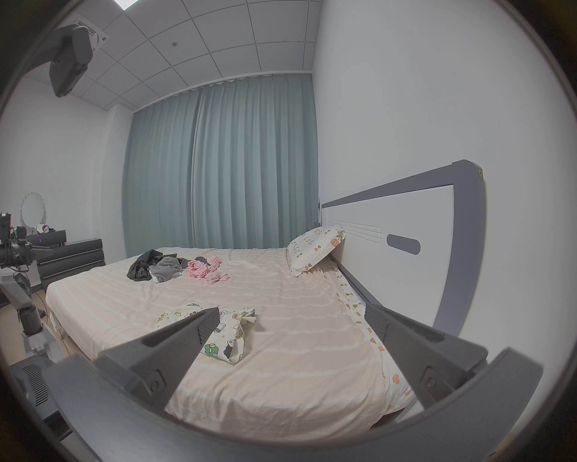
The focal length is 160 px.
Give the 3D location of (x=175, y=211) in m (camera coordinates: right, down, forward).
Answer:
(-1.598, -0.283, 1.907)

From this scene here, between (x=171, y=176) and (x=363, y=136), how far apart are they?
2.413 metres

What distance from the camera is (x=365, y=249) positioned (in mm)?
645

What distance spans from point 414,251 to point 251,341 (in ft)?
1.686

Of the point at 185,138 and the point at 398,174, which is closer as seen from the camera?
the point at 398,174

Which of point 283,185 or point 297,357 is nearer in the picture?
point 297,357

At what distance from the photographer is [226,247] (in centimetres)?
196.2

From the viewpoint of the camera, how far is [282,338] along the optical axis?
0.404 metres

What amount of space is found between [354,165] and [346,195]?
188mm

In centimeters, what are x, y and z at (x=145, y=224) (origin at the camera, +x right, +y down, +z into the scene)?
(-226.0, -10.7, 192.7)

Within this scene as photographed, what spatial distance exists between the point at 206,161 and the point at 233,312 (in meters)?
2.070

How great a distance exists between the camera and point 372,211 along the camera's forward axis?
0.584m

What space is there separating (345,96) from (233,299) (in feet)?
4.197

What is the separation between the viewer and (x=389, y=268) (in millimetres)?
454

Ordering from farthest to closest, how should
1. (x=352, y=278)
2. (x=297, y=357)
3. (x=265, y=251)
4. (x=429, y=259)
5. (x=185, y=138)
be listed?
1. (x=185, y=138)
2. (x=265, y=251)
3. (x=352, y=278)
4. (x=297, y=357)
5. (x=429, y=259)

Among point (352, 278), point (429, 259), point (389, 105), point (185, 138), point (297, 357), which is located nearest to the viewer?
point (429, 259)

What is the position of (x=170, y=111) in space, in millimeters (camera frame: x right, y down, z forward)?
(-1916, -1941, 1739)

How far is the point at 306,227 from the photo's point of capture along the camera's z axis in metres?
1.977

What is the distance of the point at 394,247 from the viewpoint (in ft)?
1.420

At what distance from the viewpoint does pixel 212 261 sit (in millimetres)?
1073

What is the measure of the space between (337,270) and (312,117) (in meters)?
1.947

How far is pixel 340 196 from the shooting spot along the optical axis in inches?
40.66
